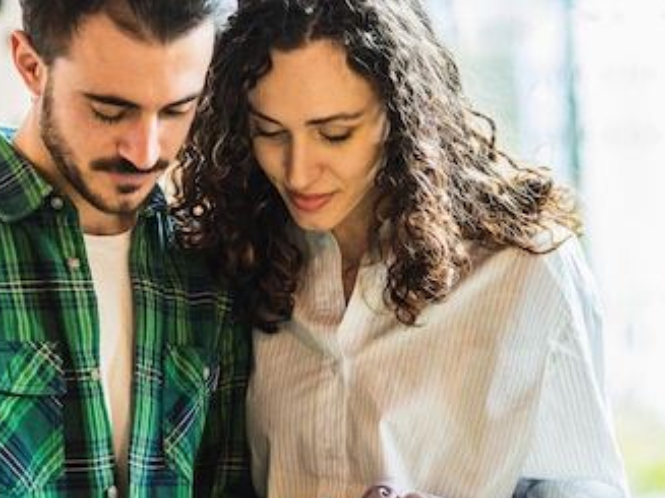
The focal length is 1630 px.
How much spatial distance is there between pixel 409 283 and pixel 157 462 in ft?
1.28

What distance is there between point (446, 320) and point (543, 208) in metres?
0.21

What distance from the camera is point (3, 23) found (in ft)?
14.8

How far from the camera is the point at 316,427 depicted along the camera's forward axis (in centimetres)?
208

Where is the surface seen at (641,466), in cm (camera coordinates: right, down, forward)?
(97, 68, 514)

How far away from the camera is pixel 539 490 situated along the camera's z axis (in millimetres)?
2139

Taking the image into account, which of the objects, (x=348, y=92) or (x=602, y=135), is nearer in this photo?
(x=348, y=92)

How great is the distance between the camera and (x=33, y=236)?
1.93 m

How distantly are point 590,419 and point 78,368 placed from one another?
66cm

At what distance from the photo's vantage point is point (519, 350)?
2080 millimetres

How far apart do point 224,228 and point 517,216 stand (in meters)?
0.39

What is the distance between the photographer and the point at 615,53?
496cm

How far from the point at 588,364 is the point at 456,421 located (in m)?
0.19

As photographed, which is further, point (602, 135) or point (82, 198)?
point (602, 135)

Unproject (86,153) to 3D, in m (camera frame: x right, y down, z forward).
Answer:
(-0.29, -0.11, 1.89)

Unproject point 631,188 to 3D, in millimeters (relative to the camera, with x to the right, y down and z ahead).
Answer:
(907, -185, 5010)

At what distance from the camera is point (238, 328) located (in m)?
2.14

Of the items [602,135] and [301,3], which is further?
[602,135]

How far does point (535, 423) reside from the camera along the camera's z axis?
6.79 ft

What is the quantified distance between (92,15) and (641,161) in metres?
3.34

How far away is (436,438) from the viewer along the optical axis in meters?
2.07
